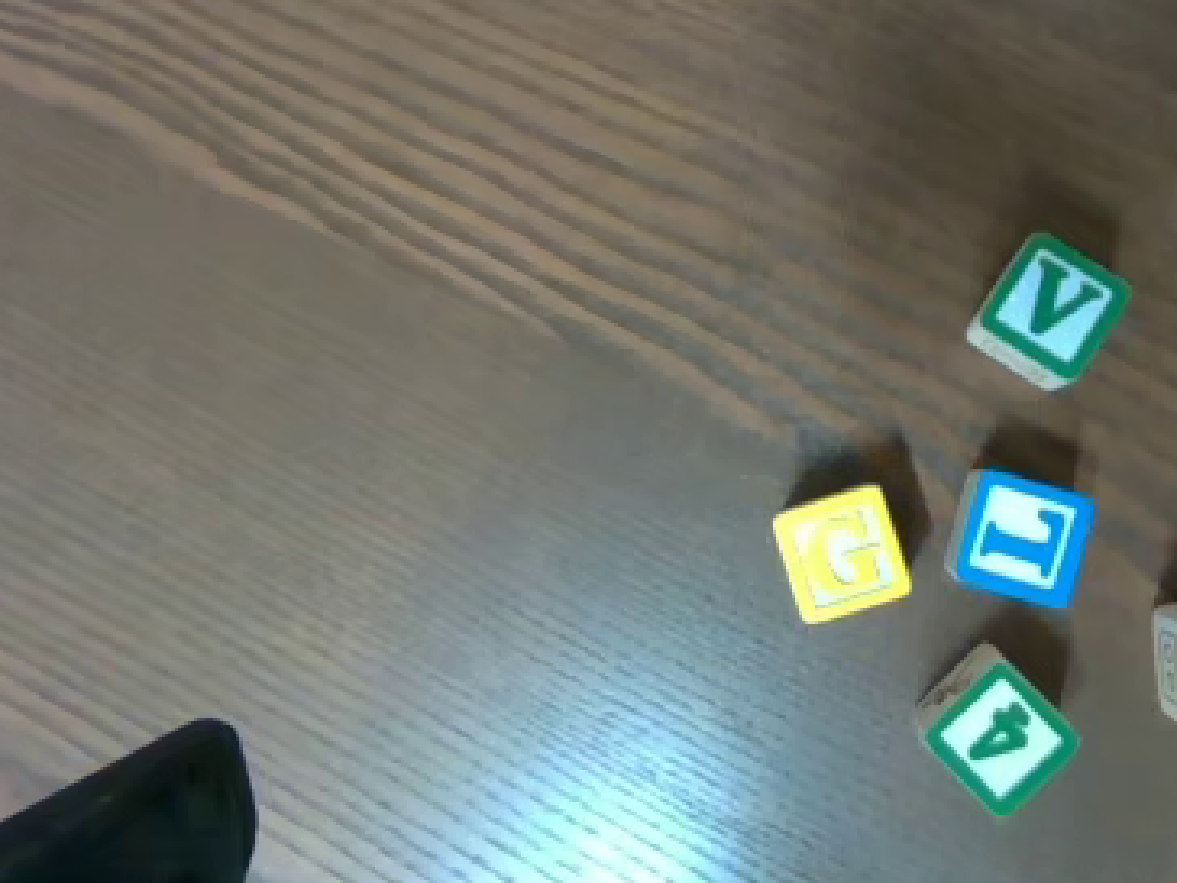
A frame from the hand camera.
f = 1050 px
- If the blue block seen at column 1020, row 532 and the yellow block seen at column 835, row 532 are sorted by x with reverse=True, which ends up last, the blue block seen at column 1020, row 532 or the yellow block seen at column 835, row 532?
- the yellow block
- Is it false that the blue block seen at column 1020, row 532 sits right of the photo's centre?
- no
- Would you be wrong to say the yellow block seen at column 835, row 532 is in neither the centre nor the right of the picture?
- yes
